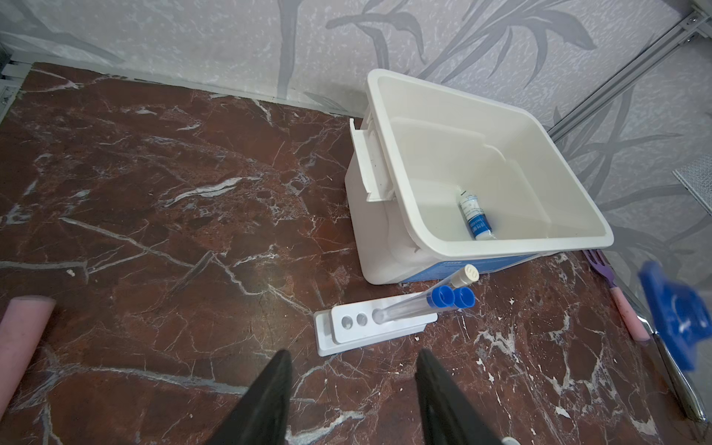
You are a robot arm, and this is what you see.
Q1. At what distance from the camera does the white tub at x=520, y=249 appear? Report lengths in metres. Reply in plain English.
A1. The distance between the camera and the white tub at x=520, y=249 comes out to 0.25 m.

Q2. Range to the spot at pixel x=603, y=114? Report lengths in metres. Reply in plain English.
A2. From the viewpoint of this photo, the spot at pixel x=603, y=114 is 0.68 m away.

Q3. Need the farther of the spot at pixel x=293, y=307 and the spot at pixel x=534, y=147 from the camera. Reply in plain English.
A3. Comparing the spot at pixel x=293, y=307 with the spot at pixel x=534, y=147, the object at greater depth is the spot at pixel x=534, y=147.

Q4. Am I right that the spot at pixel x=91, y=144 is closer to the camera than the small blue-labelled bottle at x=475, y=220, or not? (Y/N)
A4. Y

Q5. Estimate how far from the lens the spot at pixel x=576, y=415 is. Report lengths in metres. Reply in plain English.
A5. The estimated depth of the spot at pixel x=576, y=415 from the camera is 0.39 m.

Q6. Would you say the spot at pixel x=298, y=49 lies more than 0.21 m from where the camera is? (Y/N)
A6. Y

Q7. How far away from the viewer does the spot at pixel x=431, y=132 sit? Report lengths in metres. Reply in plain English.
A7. The distance between the lens and the spot at pixel x=431, y=132 is 0.41 m.

